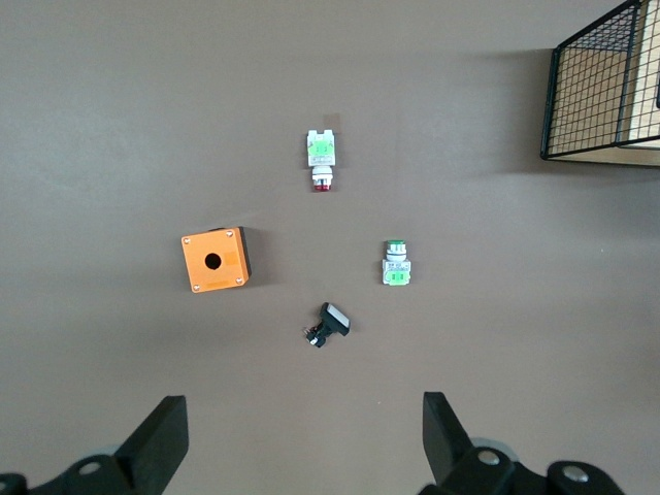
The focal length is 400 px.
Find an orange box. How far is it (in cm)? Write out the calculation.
Location: (213, 253)
Endpoints: (186, 265), (246, 254)
Apparent span = sqrt((246 - 186)^2 + (265 - 254)^2) = 61 px
Actual span ≈ 7.9 cm
Depth = focal length * actual span / apparent span = 400 * 7.9 / 61 = 51.8 cm
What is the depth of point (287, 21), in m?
0.547
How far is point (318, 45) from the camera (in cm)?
55.3
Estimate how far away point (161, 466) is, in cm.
12.6
